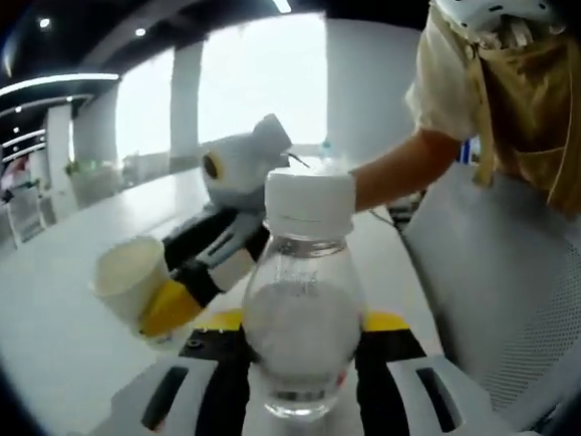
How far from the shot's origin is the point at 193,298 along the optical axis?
0.120 metres

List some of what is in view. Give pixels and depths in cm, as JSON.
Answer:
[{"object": "bottle", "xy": [302, 328], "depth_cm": 7.1}]

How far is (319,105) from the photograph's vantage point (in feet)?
7.176

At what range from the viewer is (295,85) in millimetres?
2163

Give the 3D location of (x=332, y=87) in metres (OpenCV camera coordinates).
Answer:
(0.461, -1.472, 2.055)

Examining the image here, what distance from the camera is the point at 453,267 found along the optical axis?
22.1 centimetres

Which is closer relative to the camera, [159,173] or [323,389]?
[323,389]

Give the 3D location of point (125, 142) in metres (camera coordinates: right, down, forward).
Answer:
(-3.128, -1.434, 2.945)

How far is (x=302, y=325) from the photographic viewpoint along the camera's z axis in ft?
0.234

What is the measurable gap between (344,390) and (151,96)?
409.2 cm

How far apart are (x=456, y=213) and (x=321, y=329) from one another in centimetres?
30.8

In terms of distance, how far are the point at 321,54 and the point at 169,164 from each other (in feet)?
7.444

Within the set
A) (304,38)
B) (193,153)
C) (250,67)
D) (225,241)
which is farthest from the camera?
(193,153)

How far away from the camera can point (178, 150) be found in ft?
9.094

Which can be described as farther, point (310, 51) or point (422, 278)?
point (310, 51)

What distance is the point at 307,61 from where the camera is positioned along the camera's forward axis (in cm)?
201.6

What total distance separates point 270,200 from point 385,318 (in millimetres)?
80

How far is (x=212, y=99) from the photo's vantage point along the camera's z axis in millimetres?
2436
